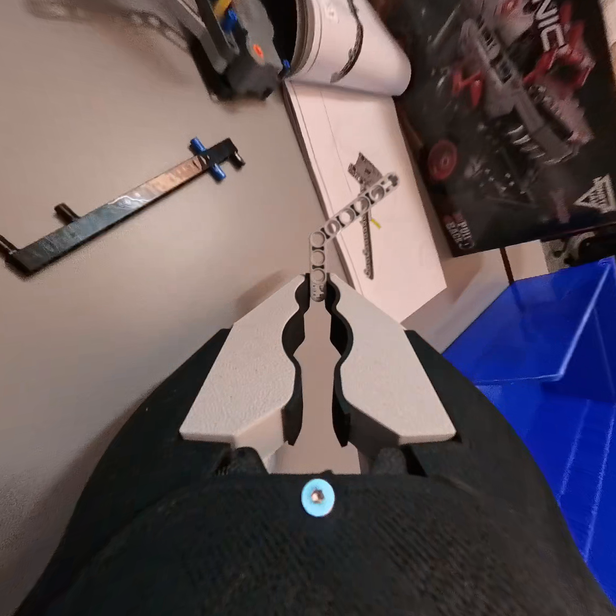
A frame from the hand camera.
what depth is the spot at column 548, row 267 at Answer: 79.8 inches or so.
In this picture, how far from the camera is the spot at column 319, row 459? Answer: Estimated at 7.4 inches.
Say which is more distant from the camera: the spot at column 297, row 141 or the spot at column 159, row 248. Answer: The spot at column 297, row 141 is the more distant one.
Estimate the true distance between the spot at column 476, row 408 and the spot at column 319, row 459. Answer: Close to 5.7 inches.
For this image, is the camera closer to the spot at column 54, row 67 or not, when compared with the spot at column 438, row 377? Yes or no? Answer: No
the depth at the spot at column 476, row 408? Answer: Close to 2.7 inches.
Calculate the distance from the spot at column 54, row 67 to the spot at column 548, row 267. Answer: Close to 106.5 inches.
